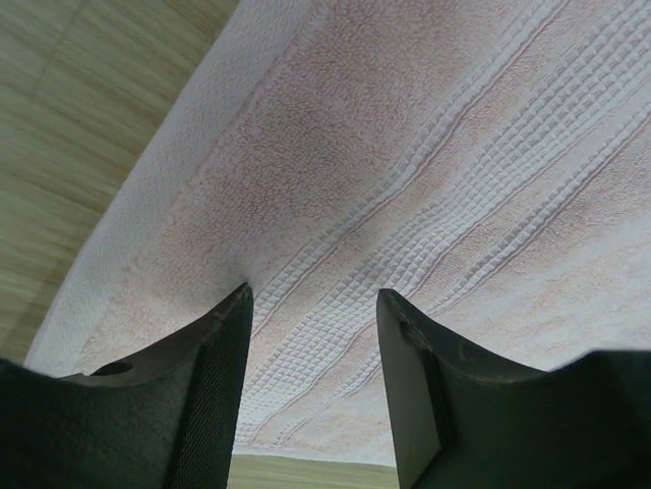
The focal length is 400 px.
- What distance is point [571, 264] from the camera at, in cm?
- 19.1cm
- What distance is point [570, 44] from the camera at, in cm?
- 12.4cm
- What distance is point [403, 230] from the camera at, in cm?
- 15.5cm
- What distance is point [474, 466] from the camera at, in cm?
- 6.3cm
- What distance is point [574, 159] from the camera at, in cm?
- 15.2cm
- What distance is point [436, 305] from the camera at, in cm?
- 18.7cm
